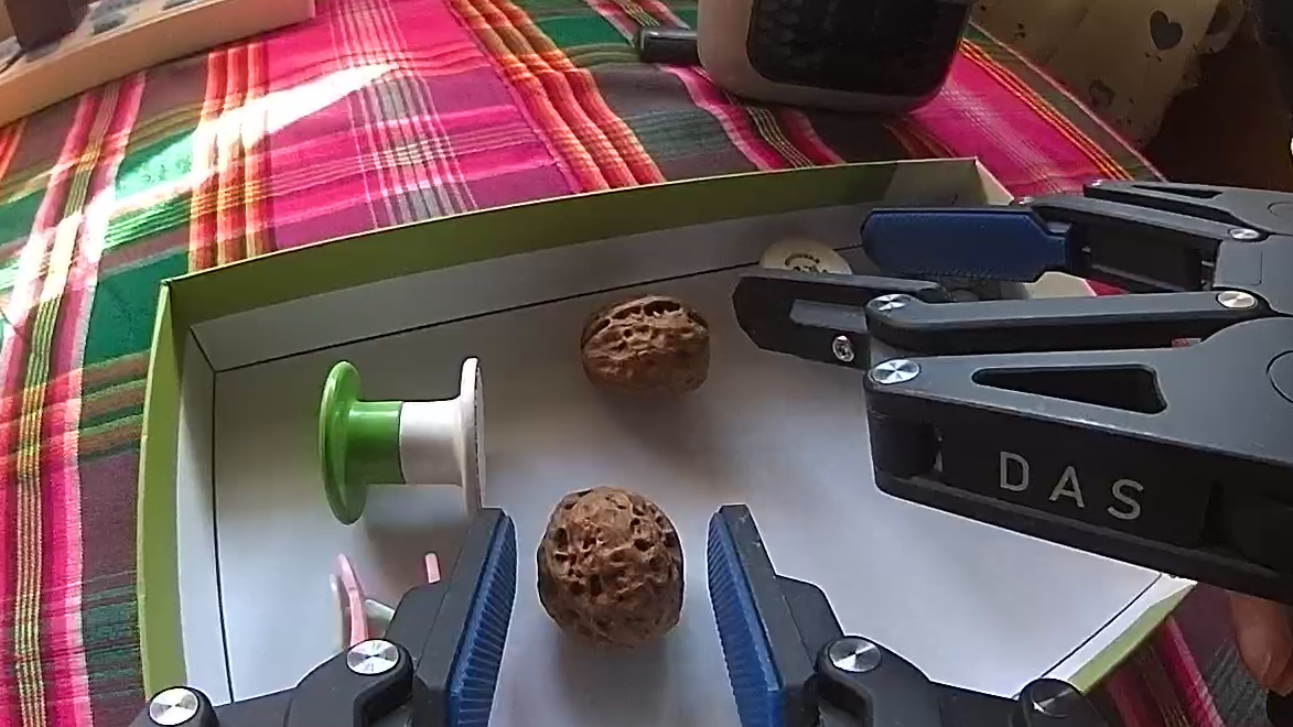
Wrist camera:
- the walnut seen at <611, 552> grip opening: 2.6cm
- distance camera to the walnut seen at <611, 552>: 11.4cm
